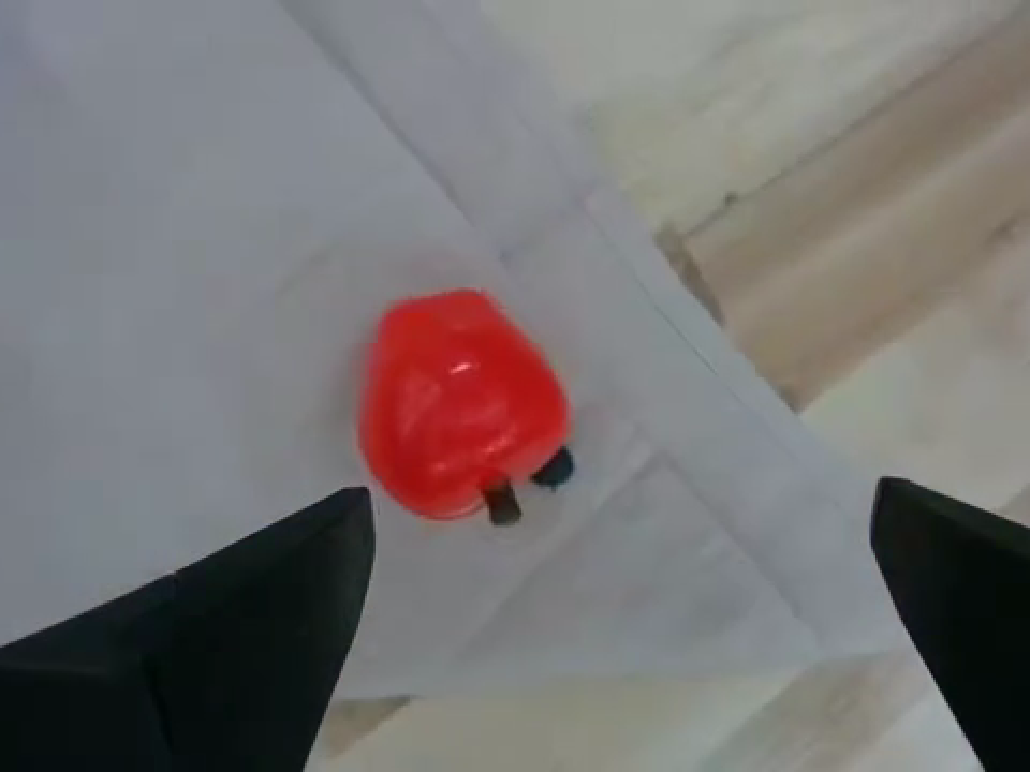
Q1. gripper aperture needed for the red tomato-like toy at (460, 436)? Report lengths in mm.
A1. 54

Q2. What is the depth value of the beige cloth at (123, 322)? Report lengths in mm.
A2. 189

